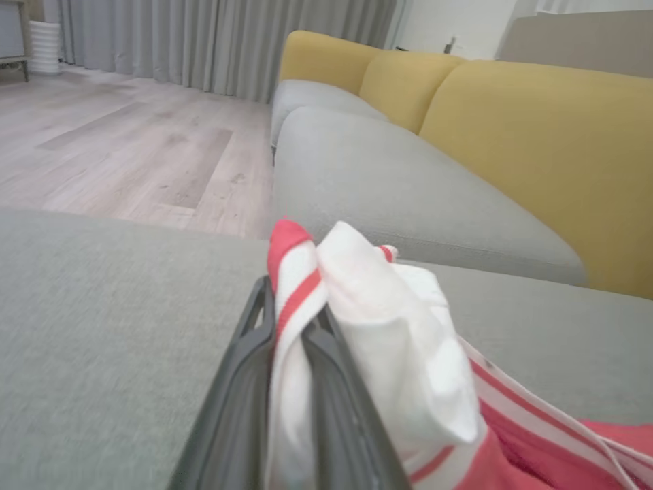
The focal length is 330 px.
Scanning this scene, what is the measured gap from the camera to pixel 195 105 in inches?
98.12

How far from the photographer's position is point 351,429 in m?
0.057

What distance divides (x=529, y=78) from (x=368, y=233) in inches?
32.63

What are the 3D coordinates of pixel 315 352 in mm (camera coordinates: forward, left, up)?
(72, 3, -23)

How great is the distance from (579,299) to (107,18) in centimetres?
383.8

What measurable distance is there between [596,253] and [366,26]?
3.178m

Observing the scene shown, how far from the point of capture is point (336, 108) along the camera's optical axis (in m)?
1.524

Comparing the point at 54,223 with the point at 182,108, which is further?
the point at 182,108

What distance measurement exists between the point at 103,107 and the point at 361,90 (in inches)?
67.91

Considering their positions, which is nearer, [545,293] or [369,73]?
[545,293]

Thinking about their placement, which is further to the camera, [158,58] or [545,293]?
[158,58]

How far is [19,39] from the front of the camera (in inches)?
73.41

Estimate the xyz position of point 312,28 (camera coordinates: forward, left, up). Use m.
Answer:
(3.069, 0.131, 1.969)

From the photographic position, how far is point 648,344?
34.9cm

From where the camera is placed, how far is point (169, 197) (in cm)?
114.0

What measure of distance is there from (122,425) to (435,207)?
0.580 m

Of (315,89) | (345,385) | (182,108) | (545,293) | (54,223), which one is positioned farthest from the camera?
(182,108)

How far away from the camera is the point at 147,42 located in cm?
289.1

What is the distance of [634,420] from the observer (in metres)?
0.240

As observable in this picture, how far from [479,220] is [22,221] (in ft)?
2.173

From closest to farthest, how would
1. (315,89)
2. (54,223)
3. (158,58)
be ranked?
(54,223)
(315,89)
(158,58)

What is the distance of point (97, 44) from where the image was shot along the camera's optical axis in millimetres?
2806

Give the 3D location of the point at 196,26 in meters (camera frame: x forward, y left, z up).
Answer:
(2.905, 1.162, 1.975)
